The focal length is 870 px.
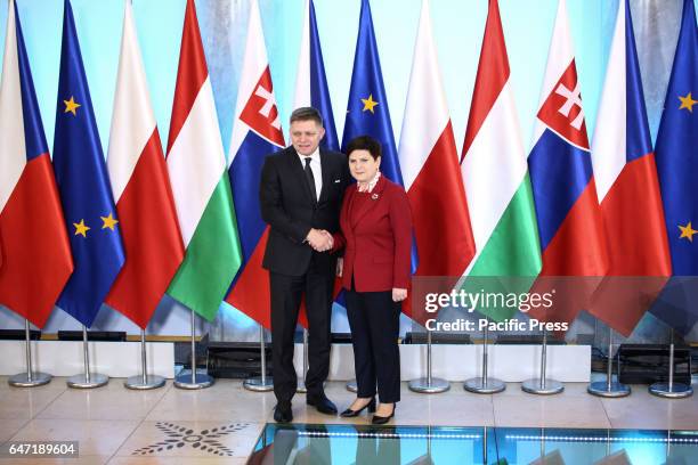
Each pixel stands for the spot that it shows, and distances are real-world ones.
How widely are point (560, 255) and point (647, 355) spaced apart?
30.3 inches

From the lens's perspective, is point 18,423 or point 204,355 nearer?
point 18,423

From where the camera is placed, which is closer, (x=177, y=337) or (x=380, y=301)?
(x=380, y=301)

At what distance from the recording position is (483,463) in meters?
2.44

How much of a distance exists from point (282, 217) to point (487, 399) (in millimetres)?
1497

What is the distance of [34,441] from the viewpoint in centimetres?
392

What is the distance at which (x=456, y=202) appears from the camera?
14.9 ft

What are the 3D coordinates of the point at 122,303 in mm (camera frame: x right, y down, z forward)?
(-1224, 385, 4699)

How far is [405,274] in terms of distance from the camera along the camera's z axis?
12.8 feet

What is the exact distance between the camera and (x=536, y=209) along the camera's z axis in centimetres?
457

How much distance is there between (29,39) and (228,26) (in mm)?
1287

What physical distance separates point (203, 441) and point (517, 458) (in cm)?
185

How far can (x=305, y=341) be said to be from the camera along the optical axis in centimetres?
474

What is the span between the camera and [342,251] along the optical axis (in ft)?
13.8

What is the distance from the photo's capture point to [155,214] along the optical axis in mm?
4582

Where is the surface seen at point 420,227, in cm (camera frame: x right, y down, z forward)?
(38, -3, 458)

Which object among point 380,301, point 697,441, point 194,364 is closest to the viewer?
point 697,441

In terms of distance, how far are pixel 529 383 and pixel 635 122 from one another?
59.2 inches

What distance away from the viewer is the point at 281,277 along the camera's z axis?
414 cm

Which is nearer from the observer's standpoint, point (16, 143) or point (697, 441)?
point (697, 441)

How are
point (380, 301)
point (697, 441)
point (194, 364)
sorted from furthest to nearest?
point (194, 364), point (380, 301), point (697, 441)

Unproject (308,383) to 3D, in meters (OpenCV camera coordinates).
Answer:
(-0.20, 0.75, 4.32)

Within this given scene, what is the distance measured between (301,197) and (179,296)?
1051mm
